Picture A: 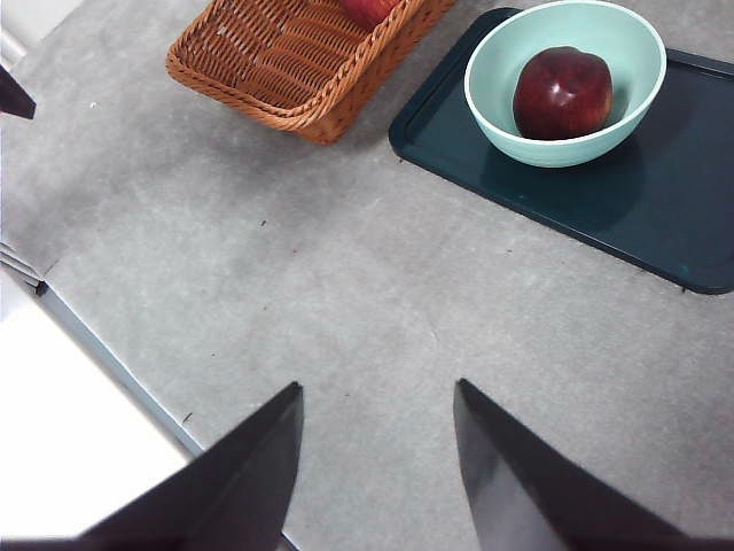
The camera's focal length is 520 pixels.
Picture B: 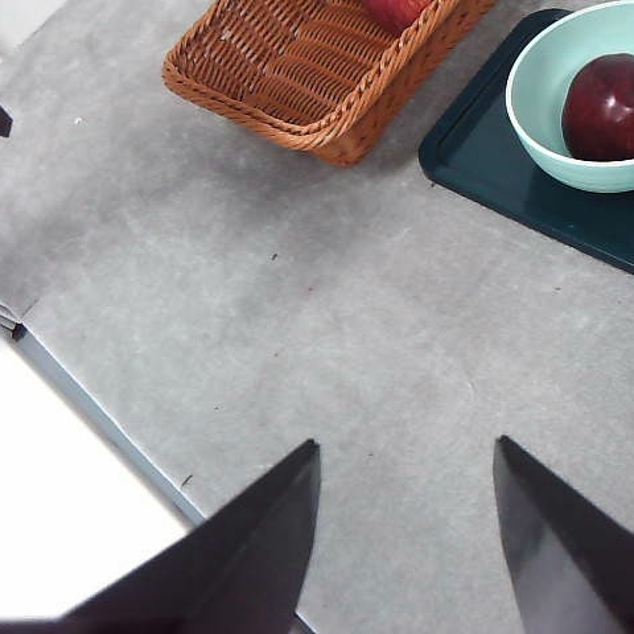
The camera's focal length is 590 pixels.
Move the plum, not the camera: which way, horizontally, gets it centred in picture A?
left
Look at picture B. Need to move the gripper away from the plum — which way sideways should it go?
left
